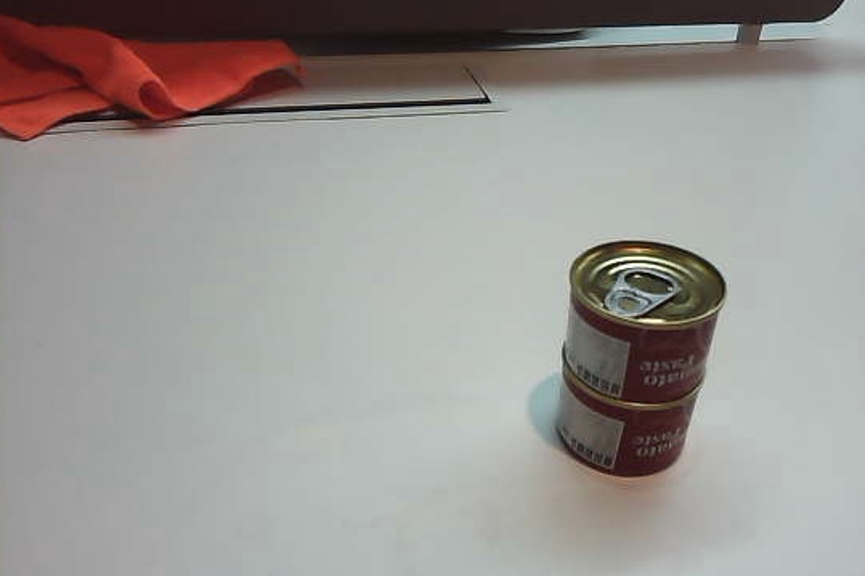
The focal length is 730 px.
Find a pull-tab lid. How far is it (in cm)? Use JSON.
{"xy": [644, 283], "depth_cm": 25.4}
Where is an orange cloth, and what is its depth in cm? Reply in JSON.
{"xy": [52, 74], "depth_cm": 55.6}
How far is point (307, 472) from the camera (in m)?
0.273
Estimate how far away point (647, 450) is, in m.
0.269
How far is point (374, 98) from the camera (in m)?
0.589
